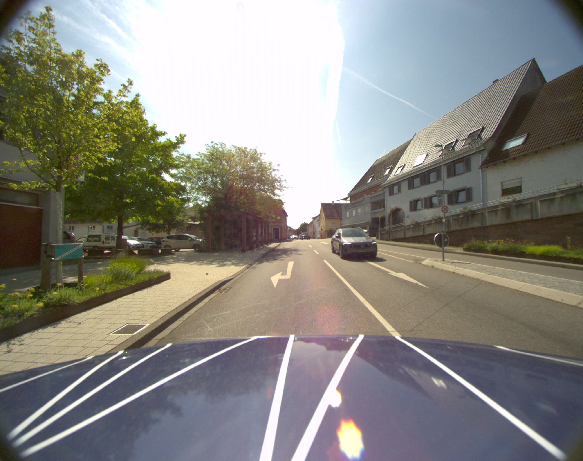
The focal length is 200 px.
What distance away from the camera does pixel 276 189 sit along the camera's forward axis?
20686 millimetres

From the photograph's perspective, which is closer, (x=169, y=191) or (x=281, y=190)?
(x=169, y=191)

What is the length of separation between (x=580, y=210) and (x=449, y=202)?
1174 centimetres

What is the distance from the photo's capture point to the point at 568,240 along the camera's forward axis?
1023cm

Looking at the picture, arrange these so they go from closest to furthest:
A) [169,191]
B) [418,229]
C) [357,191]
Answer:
[169,191]
[418,229]
[357,191]

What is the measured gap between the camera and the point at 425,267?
312 inches

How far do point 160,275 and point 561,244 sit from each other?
18856mm

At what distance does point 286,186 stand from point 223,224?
29.3 feet

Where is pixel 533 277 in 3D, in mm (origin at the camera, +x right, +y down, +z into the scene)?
(7577, 1395, 6449)

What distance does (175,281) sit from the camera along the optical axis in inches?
264

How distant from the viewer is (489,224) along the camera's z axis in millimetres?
13595

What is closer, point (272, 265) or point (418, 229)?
point (272, 265)

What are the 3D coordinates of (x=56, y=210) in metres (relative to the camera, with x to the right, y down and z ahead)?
(-10.42, -0.98, 9.02)

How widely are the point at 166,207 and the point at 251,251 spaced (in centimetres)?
670

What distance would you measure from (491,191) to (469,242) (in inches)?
328

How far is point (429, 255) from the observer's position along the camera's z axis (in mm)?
11946

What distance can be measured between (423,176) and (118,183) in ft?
92.0

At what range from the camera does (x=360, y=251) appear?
10.4 metres

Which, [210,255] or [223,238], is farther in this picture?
[223,238]

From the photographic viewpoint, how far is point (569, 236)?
10230 millimetres

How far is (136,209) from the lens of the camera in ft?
36.6

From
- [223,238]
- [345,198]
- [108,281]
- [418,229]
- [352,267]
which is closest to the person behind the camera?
[108,281]

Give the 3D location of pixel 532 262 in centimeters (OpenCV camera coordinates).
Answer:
(1078, 133, 918)
